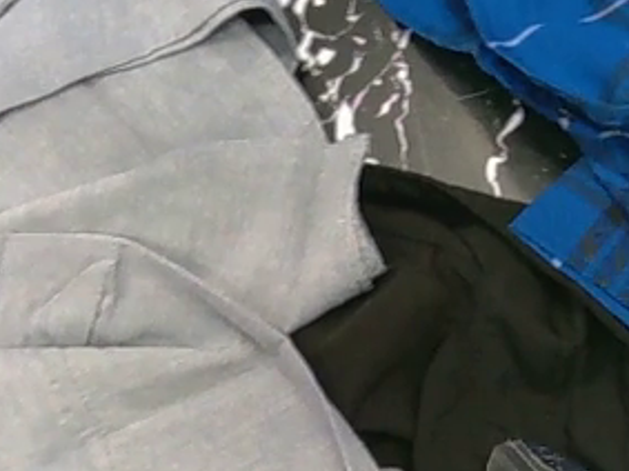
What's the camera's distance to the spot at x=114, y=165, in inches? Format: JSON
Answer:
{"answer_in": 13.4}
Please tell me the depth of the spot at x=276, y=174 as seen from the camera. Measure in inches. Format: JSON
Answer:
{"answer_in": 13.1}
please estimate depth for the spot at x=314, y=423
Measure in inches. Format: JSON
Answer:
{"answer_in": 11.7}
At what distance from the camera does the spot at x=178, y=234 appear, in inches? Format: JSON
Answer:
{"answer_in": 13.0}
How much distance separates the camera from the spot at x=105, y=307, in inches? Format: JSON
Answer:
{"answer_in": 12.7}
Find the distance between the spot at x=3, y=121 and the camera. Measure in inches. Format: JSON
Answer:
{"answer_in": 13.7}
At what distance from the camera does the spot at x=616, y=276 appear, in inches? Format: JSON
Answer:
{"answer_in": 11.8}
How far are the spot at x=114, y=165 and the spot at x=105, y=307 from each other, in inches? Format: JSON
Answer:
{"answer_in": 2.2}
